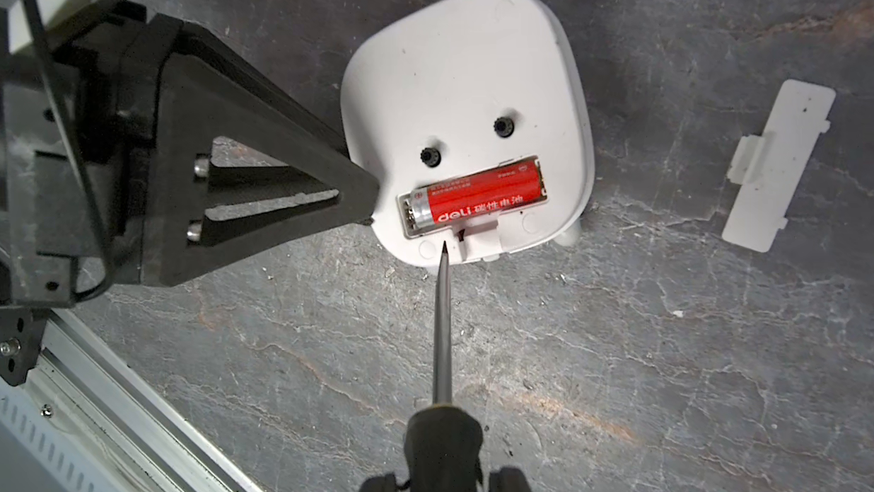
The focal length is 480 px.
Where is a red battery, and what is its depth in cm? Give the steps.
Location: (510, 187)
Edges: (404, 216), (541, 178)
Span in the image = sqrt((541 - 404)^2 + (216 - 178)^2) = 142 px
Real span: about 5.5 cm
Depth = focal length * real span / span in the image = 480 * 5.5 / 142 = 18.6 cm
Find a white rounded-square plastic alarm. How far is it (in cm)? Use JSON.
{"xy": [462, 89], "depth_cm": 17.5}
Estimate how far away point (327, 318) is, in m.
0.255
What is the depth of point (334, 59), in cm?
23.2
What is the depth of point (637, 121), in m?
0.191
